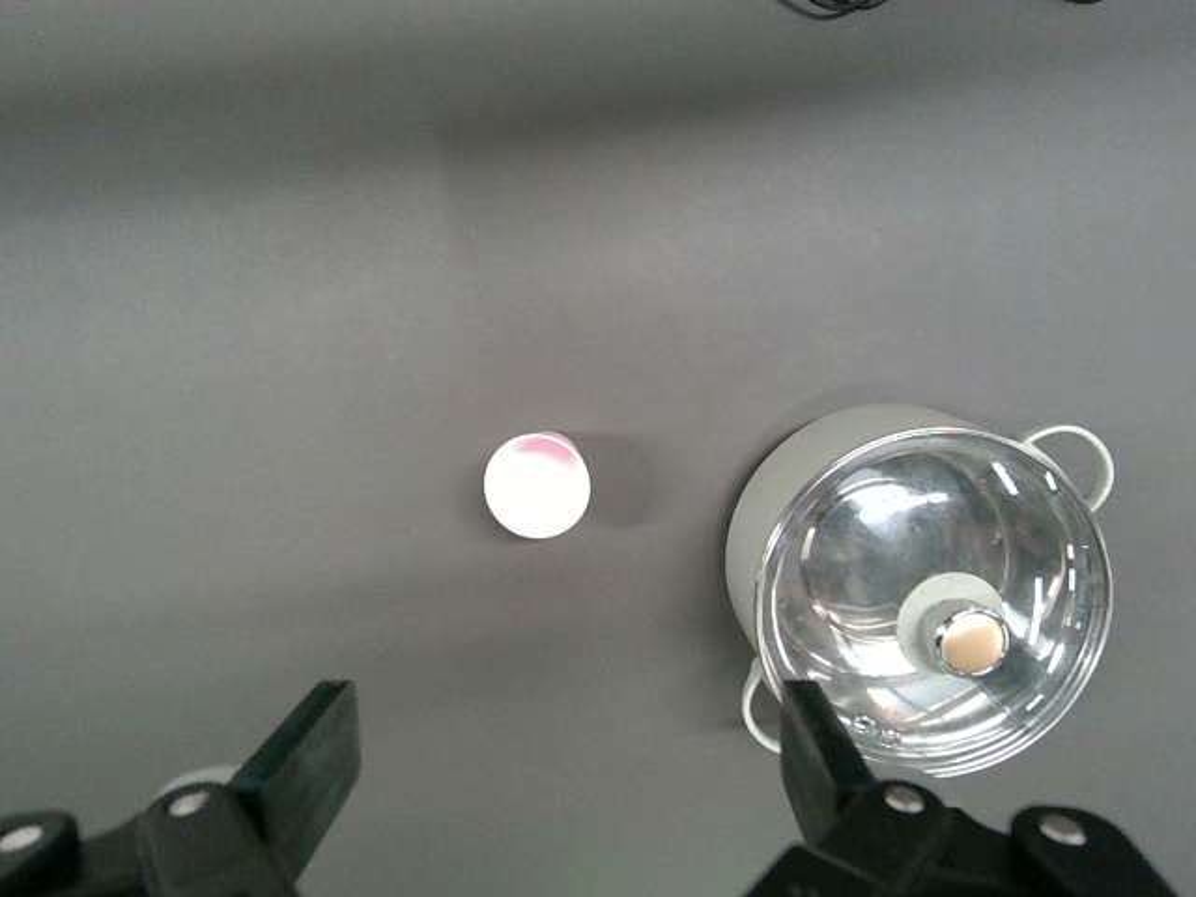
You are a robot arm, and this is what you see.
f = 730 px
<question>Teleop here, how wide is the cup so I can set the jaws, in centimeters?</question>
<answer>7.7</answer>
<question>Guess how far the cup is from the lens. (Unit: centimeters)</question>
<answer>52.0</answer>
